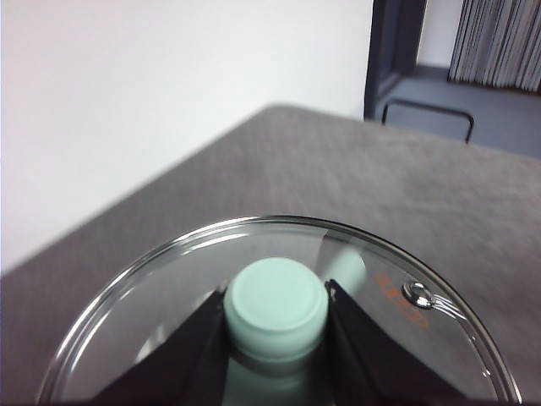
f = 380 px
### How much depth separates the surface at (x=210, y=318) from the surface at (x=374, y=124)?
A: 706 millimeters
B: 377 millimeters
A

### How much depth separates the surface at (x=192, y=310) from the surface at (x=99, y=145)?
A: 383 millimeters
B: 176 millimeters
A

### How much depth separates the surface at (x=324, y=259) from the surface at (x=84, y=210)?
A: 1737 millimeters
B: 385 millimeters
C: 3691 millimeters
D: 818 millimeters
B

### Along the viewing direction, how far away is the surface at (x=131, y=242)?
A: 535 millimeters
B: 332 millimeters
A

### Estimate the real-world distance between the surface at (x=99, y=145) and the surface at (x=131, y=242).
A: 638 millimeters
B: 150 millimeters
C: 310 millimeters
D: 1317 millimeters
B

### Estimate, in the real 3D scene, the distance from the surface at (x=324, y=259) to the surface at (x=374, y=124).
A: 990 millimeters
B: 668 millimeters
C: 304 millimeters
D: 451 millimeters
B

